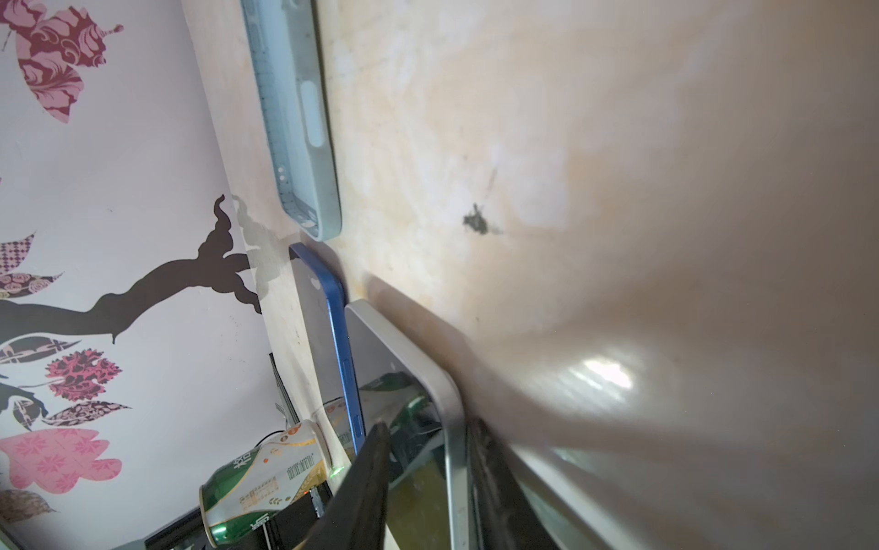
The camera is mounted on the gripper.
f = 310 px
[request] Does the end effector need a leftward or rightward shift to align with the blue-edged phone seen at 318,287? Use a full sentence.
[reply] With respect to the fingers, the blue-edged phone seen at 318,287 is located on the left.
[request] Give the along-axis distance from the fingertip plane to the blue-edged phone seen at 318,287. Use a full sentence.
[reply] Ignoring sideways offset, the blue-edged phone seen at 318,287 is ahead of the fingertips along the approach axis by 7.7 centimeters.
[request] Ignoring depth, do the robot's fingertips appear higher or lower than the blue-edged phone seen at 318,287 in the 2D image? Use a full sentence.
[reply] In the 2D image, the robot's fingertips appear lower than the blue-edged phone seen at 318,287.
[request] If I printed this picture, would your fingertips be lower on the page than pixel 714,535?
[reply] No.
